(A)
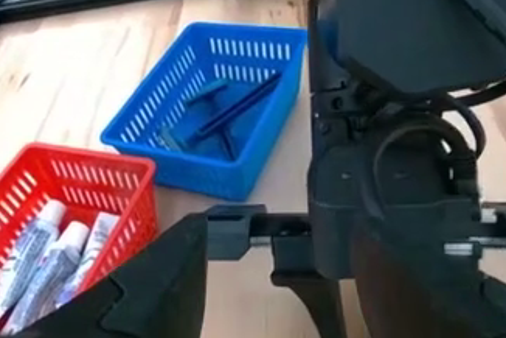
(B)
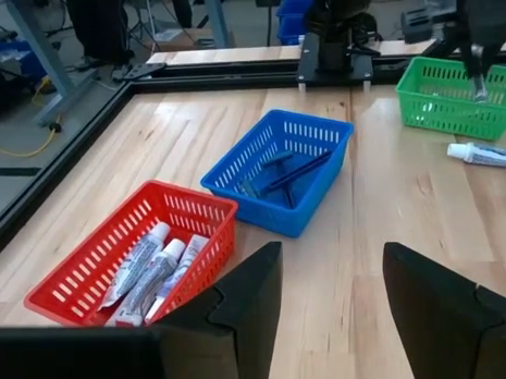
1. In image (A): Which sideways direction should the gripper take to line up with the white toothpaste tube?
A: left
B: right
A
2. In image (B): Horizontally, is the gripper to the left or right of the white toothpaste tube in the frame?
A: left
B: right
A
